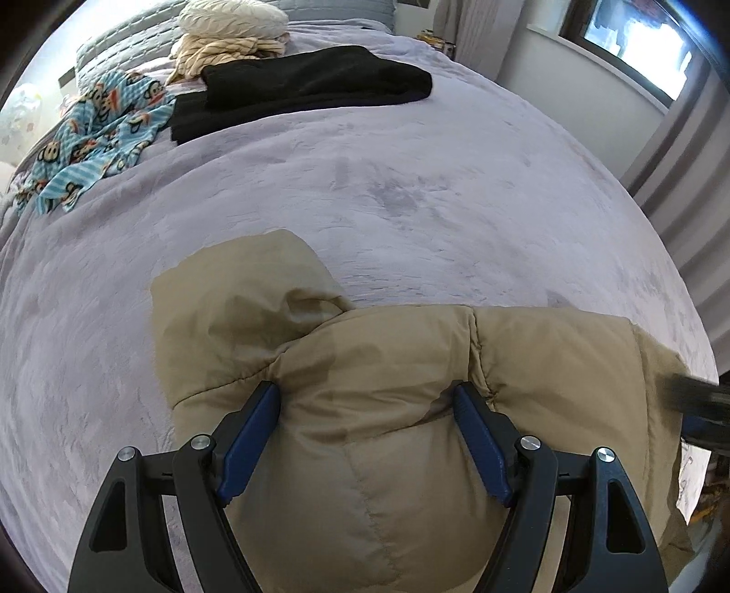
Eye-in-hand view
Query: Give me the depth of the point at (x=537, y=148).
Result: Roughly 39.6 cm.
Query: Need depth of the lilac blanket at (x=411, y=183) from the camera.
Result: Roughly 28.5 cm.
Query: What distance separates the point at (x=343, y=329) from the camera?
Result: Roughly 12.4 cm.
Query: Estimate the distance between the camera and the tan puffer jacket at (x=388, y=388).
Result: Roughly 11.1 cm.
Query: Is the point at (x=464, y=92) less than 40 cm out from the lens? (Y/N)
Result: N.
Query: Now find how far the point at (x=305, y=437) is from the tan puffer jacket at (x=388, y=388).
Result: Roughly 4.1 cm.
